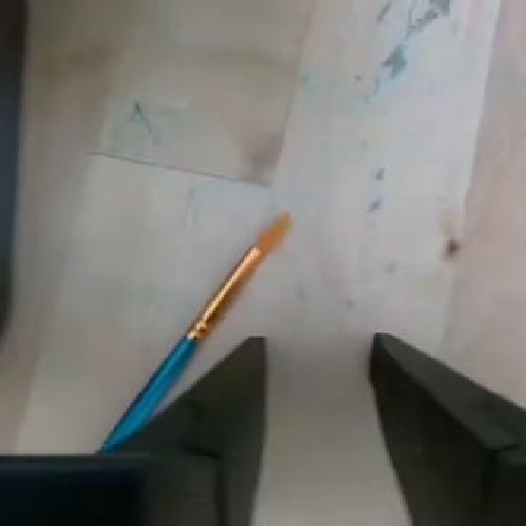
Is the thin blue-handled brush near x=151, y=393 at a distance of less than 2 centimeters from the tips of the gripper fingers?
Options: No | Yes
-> No
